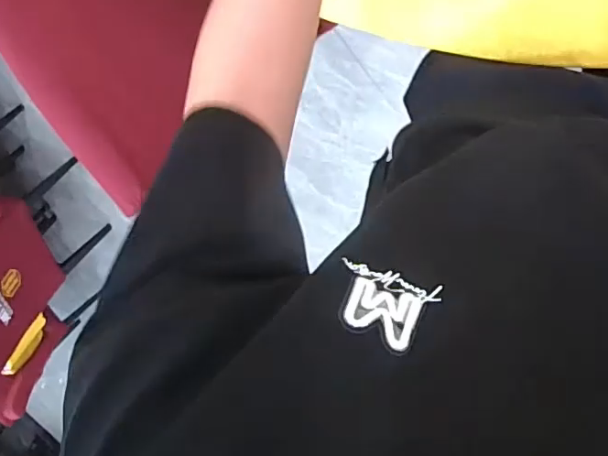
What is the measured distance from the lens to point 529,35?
532mm

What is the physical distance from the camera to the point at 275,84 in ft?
1.173

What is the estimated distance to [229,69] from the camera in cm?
35.0

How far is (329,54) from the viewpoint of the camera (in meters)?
1.446

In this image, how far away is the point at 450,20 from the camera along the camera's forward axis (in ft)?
1.857
